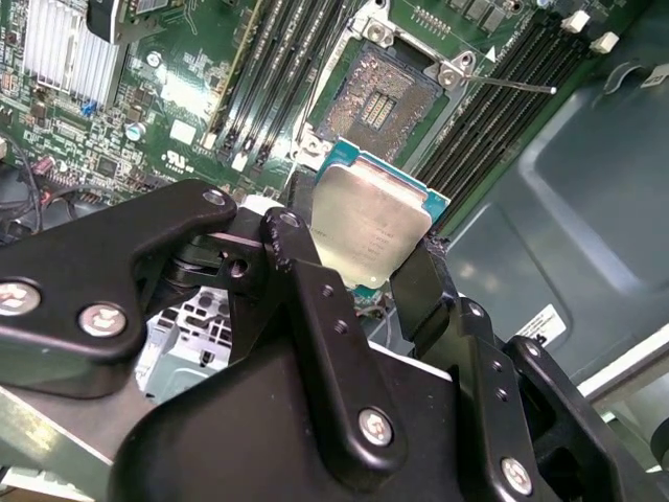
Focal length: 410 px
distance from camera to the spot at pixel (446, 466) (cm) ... 7.1
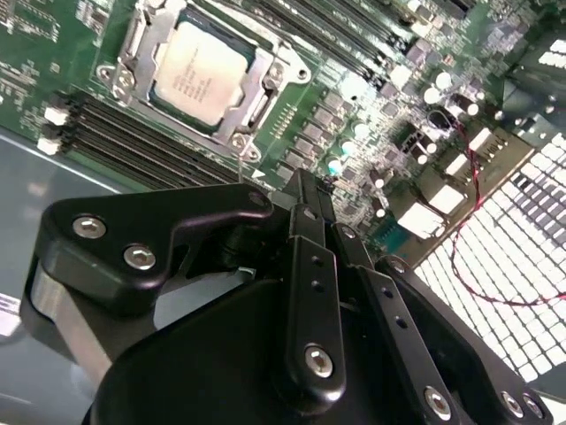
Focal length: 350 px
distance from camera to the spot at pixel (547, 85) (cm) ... 16.6
